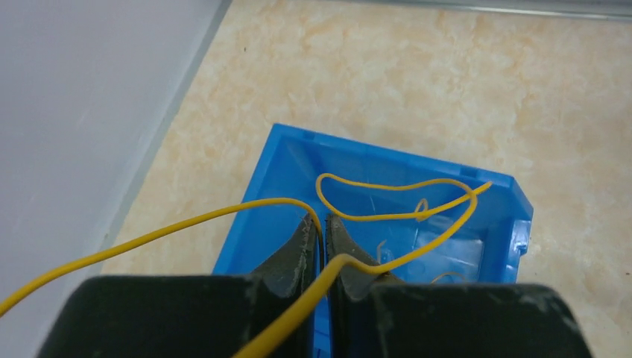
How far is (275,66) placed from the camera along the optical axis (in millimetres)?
464

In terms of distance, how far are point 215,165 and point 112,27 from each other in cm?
20.5

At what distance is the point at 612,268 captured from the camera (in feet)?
0.996

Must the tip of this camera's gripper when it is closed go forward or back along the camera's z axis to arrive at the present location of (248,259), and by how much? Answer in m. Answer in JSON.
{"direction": "forward", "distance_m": 0.135}

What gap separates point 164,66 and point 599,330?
598mm

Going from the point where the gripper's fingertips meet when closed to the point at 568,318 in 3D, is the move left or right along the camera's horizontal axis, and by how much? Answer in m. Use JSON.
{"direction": "right", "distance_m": 0.025}

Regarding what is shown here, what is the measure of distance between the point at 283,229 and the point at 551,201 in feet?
0.928

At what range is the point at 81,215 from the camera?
0.401 m

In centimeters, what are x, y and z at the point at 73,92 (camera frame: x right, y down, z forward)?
(-28.1, -9.8, 36.0)

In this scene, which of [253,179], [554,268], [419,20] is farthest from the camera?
[419,20]

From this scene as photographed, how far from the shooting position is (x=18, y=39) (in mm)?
305

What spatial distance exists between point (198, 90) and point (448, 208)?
38.2 centimetres

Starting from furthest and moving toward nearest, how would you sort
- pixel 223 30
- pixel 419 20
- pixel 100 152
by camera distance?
pixel 223 30 → pixel 419 20 → pixel 100 152

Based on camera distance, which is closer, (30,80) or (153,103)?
(30,80)

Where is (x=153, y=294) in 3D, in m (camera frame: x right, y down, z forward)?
(-0.017, 0.012, 0.033)

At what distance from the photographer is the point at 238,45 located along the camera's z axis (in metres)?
0.493

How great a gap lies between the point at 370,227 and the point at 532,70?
0.275 meters

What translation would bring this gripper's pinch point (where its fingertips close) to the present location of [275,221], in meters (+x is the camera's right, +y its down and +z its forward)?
(-0.046, 0.023, 0.172)

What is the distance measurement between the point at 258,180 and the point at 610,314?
34.2 cm

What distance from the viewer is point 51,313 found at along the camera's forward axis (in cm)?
39.2

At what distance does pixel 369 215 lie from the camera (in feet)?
1.186

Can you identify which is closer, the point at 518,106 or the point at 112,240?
the point at 518,106

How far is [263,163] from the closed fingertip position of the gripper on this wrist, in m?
0.149

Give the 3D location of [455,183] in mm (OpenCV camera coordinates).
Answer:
(108, 3, 257)

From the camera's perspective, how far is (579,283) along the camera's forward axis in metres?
0.304

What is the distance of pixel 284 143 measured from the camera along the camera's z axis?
0.298m
